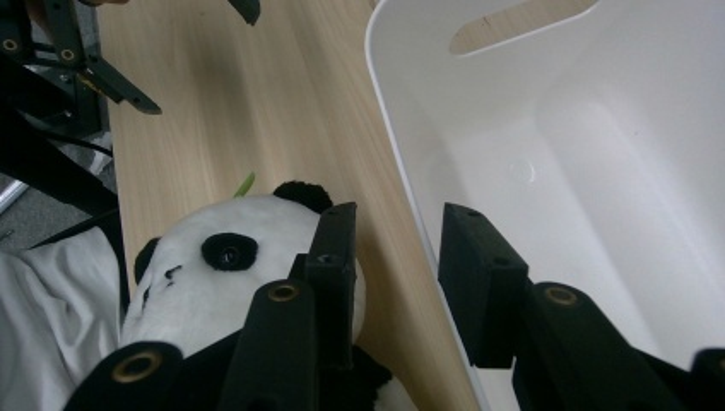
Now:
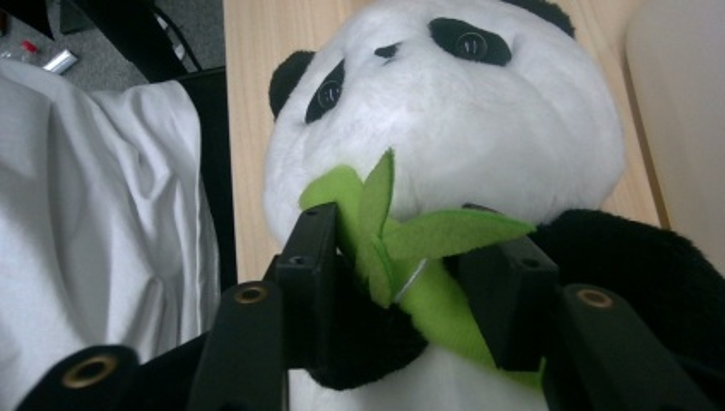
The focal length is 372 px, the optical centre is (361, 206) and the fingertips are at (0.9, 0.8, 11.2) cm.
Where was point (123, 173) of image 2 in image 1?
[51, 326]
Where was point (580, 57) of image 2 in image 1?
[307, 244]
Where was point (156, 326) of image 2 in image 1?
out of view
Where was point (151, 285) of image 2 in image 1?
out of view
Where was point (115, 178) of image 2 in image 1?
[44, 331]
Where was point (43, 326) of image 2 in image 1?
out of view
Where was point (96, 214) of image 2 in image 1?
[28, 369]
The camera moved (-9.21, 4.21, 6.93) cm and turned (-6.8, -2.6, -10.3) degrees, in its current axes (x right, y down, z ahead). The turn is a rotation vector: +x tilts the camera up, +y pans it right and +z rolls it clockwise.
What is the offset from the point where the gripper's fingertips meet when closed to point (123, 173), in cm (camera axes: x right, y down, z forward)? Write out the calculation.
Match in image 1: (51, 326)
Lens distortion: small
Corrected for the turn = (51, 326) rotated by (6.8, 2.6, 10.3) degrees = (73, 224)
Shift in y = 224 - 173 = 51 px
Pixels from centre = 224 - 206 = 18 px
Depth = (focal length * move down - pixels from centre * move ahead) / shift = (372 * 4.21 - 18 * 6.93) / 51 = (1566.12 - 124.74) / 51 = 1441.38 / 51 = 28.3 cm
Right of the camera ≈ -18.3 cm
Down from the camera ≈ -2.5 cm
From the fingertips = (right, down, depth) - fingertips = (-18.3, -2.5, 28.3) - (0.9, 0.8, 11.2) = (-19.2, -3.3, 17.1) cm
Between the fingers? no
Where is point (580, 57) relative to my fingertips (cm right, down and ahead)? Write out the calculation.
Match in image 1: (307, 244)
Lens distortion: small
Corrected for the turn = (307, 244) rotated by (6.8, 2.6, 10.3) degrees = (322, 191)
Shift in x = 322 - 580 = -258 px
Pixels from centre = 322 - 361 = -39 px
Depth = (focal length * move right - pixels from centre * move ahead) / shift = (372 * (-9.21) - (-39) * 6.93) / (-258) = (-3426.12 - (-270.27)) / (-258) = -3155.85 / (-258) = 12.2 cm
Right of the camera = (x - centre x) * depth / focal length = (580 - 361) * 12.2 / 372 = 7.2 cm
Down from the camera = (y - centre y) * depth / focal length = (57 - 206) * 12.2 / 372 = -4.9 cm
From the fingertips = (right, down, depth) - fingertips = (7.2, -4.9, 12.2) - (0.9, 0.8, 11.2) = (6.3, -5.7, 1.0) cm
Between the fingers? no
